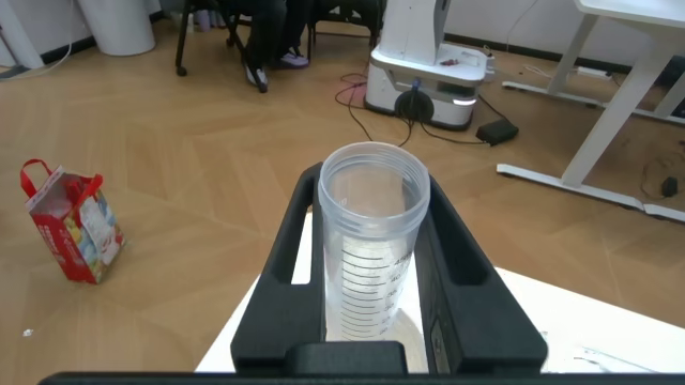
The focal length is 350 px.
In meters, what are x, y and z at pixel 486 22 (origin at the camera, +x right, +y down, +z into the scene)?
(1.197, -1.347, 2.742)

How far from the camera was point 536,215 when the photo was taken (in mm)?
1370

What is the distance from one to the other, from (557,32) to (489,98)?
3.715 ft

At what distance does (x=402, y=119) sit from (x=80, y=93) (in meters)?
1.759

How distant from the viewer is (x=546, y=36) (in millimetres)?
2655

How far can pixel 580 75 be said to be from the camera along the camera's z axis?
8.079 ft

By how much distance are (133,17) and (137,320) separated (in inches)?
78.92

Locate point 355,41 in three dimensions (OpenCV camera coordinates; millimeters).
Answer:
(149, -1164, 2670)

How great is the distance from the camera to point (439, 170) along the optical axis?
154.4 cm

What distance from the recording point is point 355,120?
181.4 cm

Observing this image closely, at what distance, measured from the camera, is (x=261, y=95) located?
195.6 centimetres

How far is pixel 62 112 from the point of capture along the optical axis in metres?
1.727

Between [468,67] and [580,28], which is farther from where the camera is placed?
[580,28]

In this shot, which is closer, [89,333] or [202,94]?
[89,333]

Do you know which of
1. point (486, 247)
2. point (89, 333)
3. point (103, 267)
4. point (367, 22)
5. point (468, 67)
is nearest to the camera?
point (89, 333)

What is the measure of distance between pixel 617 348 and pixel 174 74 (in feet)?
7.670

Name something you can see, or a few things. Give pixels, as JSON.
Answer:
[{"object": "empty clear graduated tube", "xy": [369, 246]}]

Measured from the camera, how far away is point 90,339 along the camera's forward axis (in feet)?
3.025
